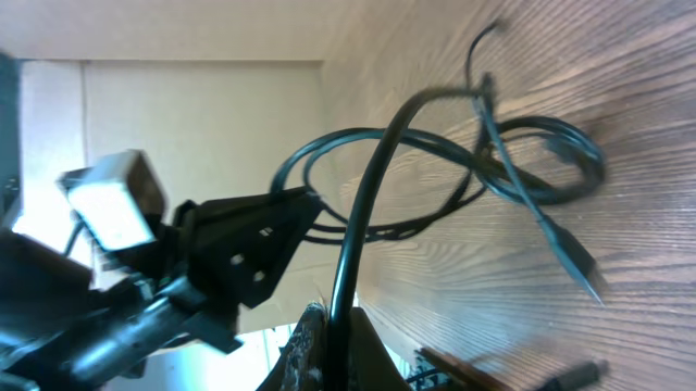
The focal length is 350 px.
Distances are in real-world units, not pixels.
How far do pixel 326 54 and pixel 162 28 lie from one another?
42.0 centimetres

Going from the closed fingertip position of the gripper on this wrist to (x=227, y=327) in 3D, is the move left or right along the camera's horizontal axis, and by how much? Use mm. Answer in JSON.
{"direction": "left", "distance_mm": 71}

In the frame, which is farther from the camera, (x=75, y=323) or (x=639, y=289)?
(x=639, y=289)

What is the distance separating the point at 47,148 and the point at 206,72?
43.2cm

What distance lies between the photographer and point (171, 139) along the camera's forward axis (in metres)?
0.94

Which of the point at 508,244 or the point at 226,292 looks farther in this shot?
the point at 508,244

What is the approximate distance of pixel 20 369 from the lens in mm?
218

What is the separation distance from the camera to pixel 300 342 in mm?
71

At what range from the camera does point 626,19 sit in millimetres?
263

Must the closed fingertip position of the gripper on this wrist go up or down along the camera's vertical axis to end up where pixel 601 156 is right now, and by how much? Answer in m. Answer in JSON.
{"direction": "up", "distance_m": 0.066}

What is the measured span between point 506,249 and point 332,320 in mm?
391

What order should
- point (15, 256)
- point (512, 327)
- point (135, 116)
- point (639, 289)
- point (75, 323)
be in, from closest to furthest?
1. point (15, 256)
2. point (75, 323)
3. point (639, 289)
4. point (512, 327)
5. point (135, 116)

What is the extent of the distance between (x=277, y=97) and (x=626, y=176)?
2.961ft

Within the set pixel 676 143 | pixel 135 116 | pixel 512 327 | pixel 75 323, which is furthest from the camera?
pixel 135 116

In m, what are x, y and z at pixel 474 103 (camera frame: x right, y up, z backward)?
(0.161, 0.112, -0.437)

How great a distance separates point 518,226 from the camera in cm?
39.6

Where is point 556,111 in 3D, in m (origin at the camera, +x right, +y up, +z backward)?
(0.198, 0.078, -0.330)

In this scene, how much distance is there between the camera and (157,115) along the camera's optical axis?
93.7 centimetres

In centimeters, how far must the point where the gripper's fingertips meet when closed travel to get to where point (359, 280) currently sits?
92.2

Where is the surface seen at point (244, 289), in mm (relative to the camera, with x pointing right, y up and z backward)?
(-65, -62, -228)

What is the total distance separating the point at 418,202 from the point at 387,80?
23.8 centimetres

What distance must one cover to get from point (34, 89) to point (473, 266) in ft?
3.56

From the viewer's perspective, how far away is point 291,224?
9.13 inches

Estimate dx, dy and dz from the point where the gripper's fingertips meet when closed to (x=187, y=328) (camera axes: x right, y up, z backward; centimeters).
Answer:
(-8.9, -4.2, -10.4)

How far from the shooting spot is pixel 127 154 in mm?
196

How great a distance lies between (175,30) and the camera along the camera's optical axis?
807mm

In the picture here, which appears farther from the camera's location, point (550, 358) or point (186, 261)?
point (550, 358)
